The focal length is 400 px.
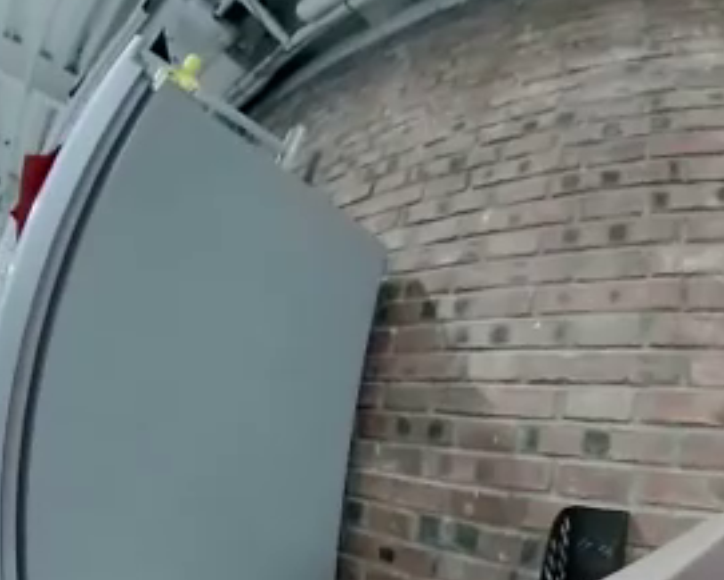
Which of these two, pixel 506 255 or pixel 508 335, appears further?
pixel 506 255

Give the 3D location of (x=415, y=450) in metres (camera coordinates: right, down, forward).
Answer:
(0.083, 0.281, 0.686)

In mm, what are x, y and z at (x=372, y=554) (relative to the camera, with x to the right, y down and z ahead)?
(-12, 482, 666)

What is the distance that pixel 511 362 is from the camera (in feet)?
2.040

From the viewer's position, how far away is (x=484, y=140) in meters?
0.893

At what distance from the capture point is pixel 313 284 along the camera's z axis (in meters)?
0.709

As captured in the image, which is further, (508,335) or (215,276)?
(508,335)

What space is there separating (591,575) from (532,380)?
31.4cm

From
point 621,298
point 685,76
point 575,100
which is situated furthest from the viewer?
point 575,100

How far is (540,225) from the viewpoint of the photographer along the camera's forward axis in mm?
693

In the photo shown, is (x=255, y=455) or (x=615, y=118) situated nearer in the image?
(x=255, y=455)

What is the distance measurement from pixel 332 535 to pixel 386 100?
3.840ft

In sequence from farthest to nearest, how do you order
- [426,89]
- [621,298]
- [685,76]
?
[426,89]
[685,76]
[621,298]

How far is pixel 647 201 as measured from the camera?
568mm

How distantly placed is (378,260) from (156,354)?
43.2 centimetres

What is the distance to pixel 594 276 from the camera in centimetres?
58.0

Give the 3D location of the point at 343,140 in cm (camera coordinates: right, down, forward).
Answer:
(-7.1, -45.6, 132.4)

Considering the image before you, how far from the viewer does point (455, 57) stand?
44.69 inches

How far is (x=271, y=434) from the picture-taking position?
61.0 cm

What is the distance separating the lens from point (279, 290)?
2.165 feet

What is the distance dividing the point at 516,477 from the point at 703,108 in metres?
0.744

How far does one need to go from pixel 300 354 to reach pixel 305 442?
0.141m

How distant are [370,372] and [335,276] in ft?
0.726
